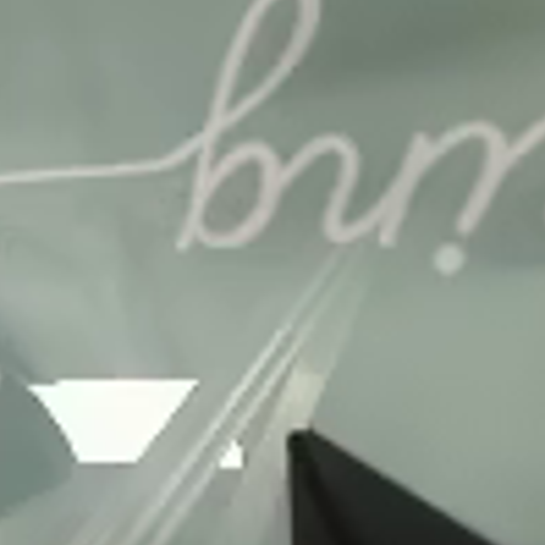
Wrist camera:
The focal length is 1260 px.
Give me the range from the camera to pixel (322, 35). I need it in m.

Looks like 0.169 m.

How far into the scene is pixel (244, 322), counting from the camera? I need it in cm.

Approximately 19.8 cm.

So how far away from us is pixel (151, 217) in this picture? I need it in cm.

I'd estimate 19.4 cm.

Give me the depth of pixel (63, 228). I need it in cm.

Looks like 20.2 cm.

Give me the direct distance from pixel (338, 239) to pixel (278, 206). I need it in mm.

That's roughly 10 mm.

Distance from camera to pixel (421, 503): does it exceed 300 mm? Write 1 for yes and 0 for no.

0

